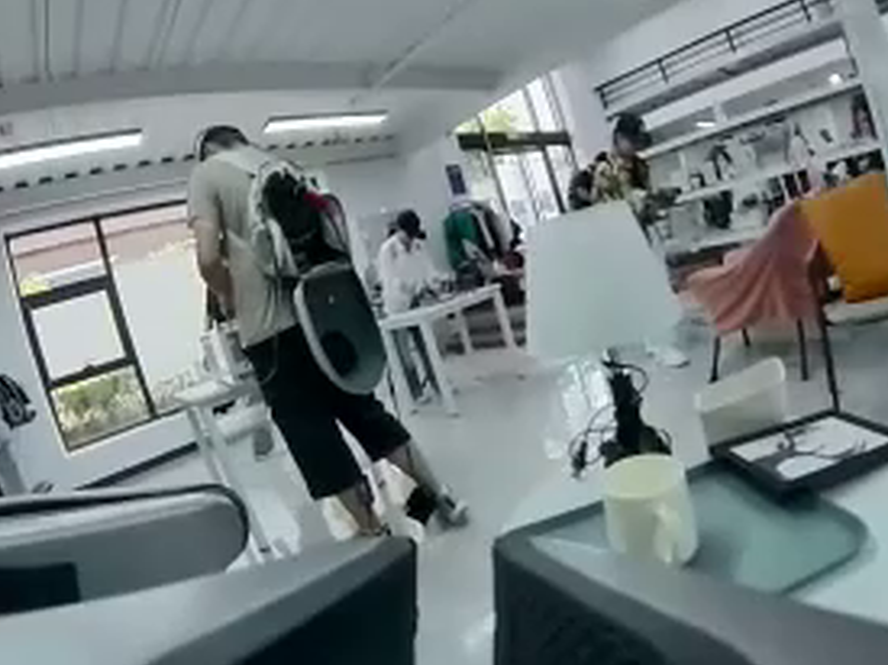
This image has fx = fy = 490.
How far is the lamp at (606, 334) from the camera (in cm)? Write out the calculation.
Actual size ≈ 18.1 cm
Endpoints: (535, 352), (679, 316)
Apparent size = √((679 − 535)² + (352 − 316)²) = 148 px
Depth = focal length × actual size / apparent size = 490 × 18.1 / 148 = 59.9 cm
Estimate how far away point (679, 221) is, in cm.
347.1
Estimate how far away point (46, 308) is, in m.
3.733
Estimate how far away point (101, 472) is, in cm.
367.2
